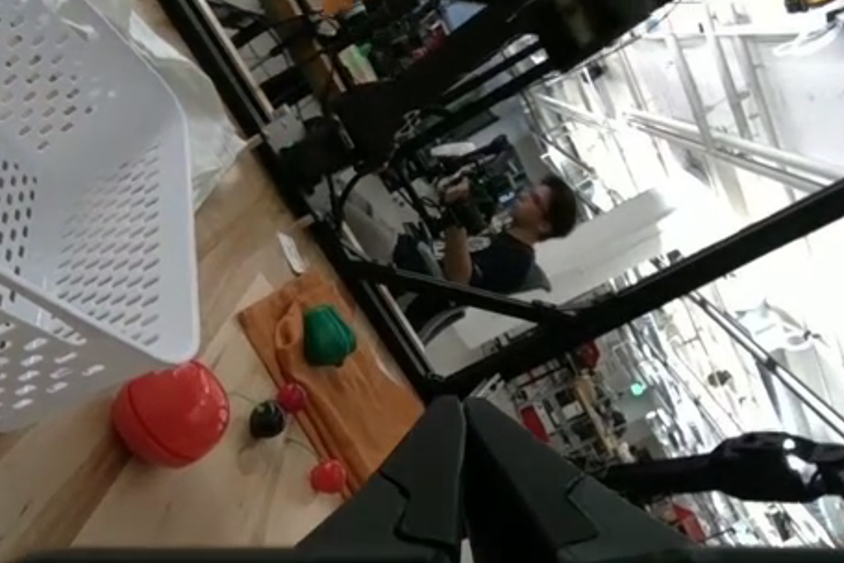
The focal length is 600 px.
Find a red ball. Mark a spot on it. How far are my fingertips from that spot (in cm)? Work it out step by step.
Where the fingertips would meet: pixel (472, 429), depth ≈ 11.0 cm
Red ball: pixel (173, 413), depth ≈ 28.9 cm
Ahead = object depth - fingertip depth = 28.9 - 11.0 = 17.9 cm
Right of the fingertips ≈ -12.8 cm
Down from the fingertips ≈ 2.4 cm
Straight-line distance = √(ahead² + right² + down²) = √(17.9² + (-12.8)² + 2.4²) = 22.1 cm
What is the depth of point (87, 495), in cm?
26.0
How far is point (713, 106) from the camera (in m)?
3.726
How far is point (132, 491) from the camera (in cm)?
28.3
